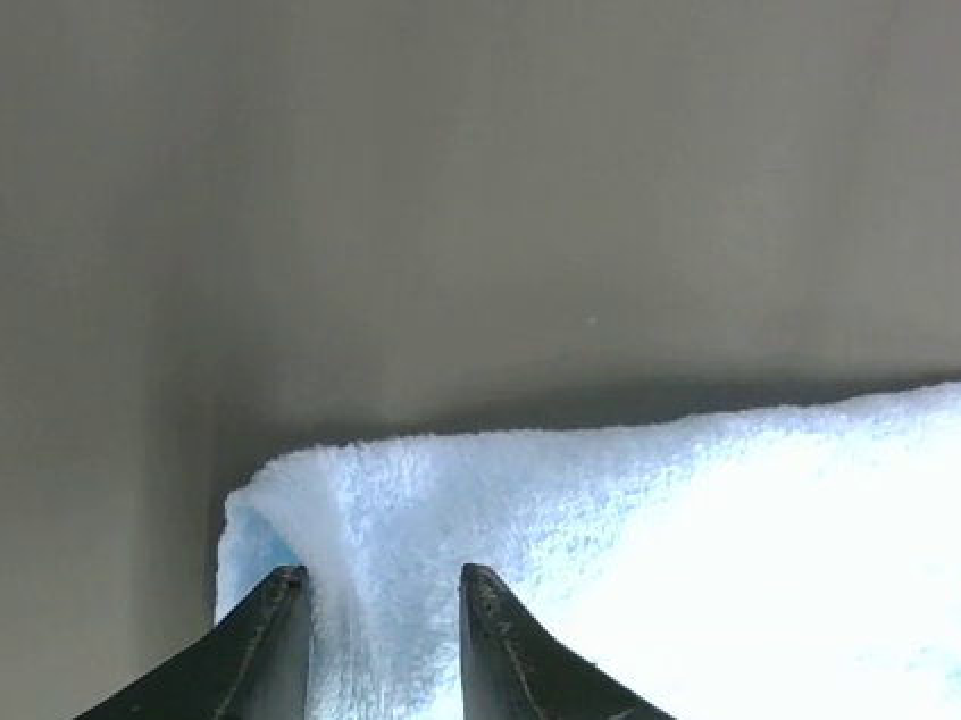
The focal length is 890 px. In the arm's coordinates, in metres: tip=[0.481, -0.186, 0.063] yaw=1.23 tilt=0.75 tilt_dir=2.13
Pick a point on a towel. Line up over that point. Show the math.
Towel: pixel (834, 580)
Going straight down, the gripper lands at: (310, 535)
Gap right in the picture ≈ 0.162 m
Gap up in the picture ≈ -0.044 m
Picture right, in the arm's axes = (cos(yaw), sin(yaw)) = (cos(1.23), sin(1.23)) = (0.334, 0.942)
Picture up, in the arm's axes = (-sin(yaw), cos(yaw)) = (-0.942, 0.334)
Move = gap right * picture right + gap up * picture up = 0.162 * (0.334, 0.942) + (-0.044) * (-0.942, 0.334) = (0.096, 0.138) m
Target = tip + move = (0.481, -0.186) + (0.096, 0.138) = (0.577, -0.048) m
Distance to move = sqrt(0.096^2 + 0.138^2) = 0.168 m
Lined up already (within 0.02 m)? 0.168 >= 0.02, so no
